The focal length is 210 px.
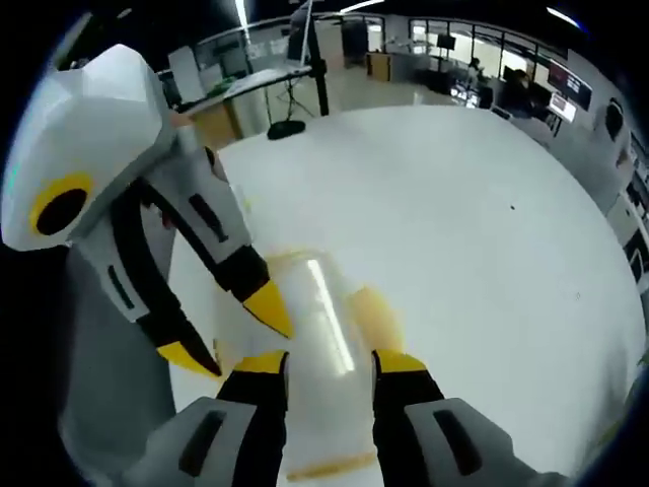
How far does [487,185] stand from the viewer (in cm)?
32.2

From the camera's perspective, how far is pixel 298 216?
1.025ft

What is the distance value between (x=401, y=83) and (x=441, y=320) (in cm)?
506.6

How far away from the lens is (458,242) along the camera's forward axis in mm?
258

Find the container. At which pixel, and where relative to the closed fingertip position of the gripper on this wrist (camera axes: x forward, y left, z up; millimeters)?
[325, 335], offset (87, 15, -34)

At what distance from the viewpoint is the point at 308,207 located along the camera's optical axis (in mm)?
321

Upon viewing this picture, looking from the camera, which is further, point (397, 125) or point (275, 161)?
point (397, 125)

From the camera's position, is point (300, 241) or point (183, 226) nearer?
point (183, 226)

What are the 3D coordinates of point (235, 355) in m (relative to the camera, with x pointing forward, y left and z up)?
(0.207, 0.105, -0.119)

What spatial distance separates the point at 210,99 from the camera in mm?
1329

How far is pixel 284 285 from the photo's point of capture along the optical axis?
0.251 meters

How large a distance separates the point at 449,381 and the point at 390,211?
9.37 inches

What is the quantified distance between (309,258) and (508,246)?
0.985 feet

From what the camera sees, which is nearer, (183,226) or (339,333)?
(183,226)

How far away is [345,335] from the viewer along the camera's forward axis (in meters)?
0.212

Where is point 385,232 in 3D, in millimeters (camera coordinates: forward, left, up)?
(280, -76, 24)

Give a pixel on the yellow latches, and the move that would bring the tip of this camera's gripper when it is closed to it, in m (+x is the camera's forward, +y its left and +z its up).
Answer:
(373, 309), offset (0.096, -0.038, -0.009)

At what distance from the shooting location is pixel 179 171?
74 mm

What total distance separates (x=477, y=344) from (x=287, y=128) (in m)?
0.572
